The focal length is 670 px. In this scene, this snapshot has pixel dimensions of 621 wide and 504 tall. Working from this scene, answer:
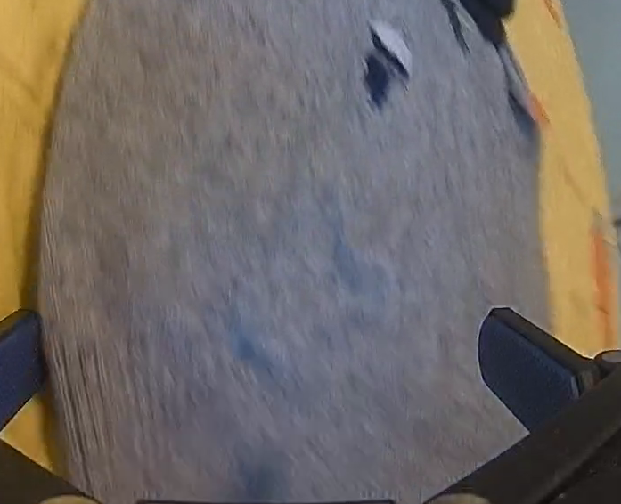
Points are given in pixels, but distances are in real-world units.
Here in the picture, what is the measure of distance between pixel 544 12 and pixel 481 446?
0.685m

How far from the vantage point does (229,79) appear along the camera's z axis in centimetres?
21.2

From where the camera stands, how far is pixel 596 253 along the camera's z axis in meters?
0.734

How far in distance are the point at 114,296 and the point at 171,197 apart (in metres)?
0.036

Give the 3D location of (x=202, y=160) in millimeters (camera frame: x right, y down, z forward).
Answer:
(-32, -27, 195)

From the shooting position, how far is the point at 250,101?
0.721 feet

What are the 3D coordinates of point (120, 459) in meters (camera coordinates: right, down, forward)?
(-0.044, 0.050, 0.149)

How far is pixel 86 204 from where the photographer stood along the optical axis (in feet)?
0.502

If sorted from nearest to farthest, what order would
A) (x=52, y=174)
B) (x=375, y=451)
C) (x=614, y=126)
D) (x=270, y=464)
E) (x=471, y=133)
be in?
(x=52, y=174), (x=270, y=464), (x=375, y=451), (x=471, y=133), (x=614, y=126)

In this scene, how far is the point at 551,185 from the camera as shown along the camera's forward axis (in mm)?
592

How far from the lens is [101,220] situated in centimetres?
15.7

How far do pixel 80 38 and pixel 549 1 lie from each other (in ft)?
2.951

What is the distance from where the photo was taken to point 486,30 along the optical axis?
0.513 meters

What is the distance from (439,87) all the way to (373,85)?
0.097m

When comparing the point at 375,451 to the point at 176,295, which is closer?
the point at 176,295

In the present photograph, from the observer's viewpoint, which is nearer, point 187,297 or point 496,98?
point 187,297

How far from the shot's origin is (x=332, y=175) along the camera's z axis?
0.257 meters

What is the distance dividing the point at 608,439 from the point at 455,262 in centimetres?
27.5

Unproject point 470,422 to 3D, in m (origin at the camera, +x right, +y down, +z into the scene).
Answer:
(0.079, 0.086, 0.318)

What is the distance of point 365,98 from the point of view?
29.5 centimetres

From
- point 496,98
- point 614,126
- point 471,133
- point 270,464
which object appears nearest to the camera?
point 270,464

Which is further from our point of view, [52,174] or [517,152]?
[517,152]

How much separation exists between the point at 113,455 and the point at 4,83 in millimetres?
91
